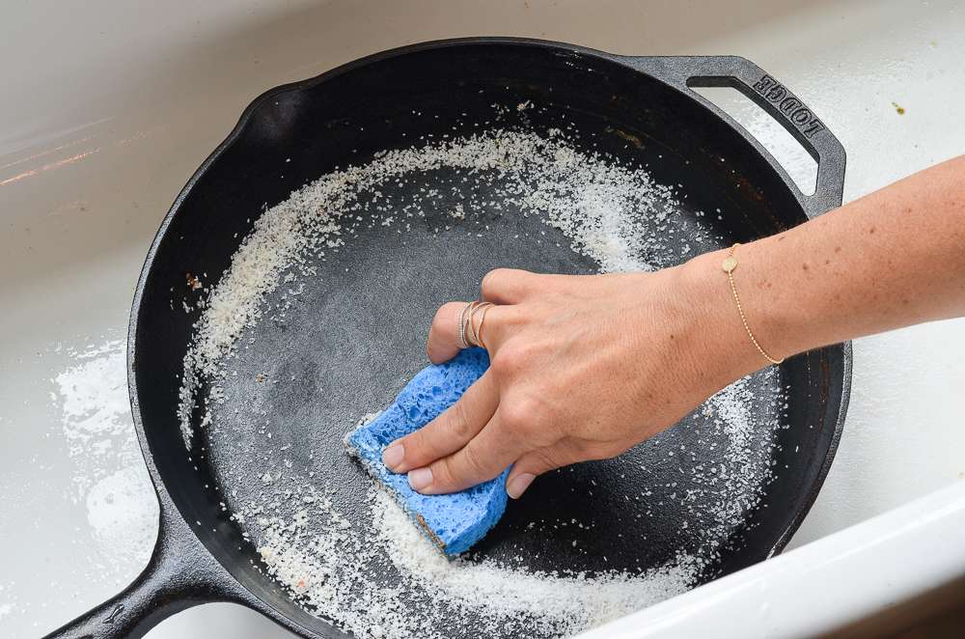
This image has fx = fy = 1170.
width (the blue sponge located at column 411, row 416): 6.6 centimeters
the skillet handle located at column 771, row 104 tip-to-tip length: 11.6 centimeters
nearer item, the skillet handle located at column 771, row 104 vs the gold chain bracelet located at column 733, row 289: the gold chain bracelet
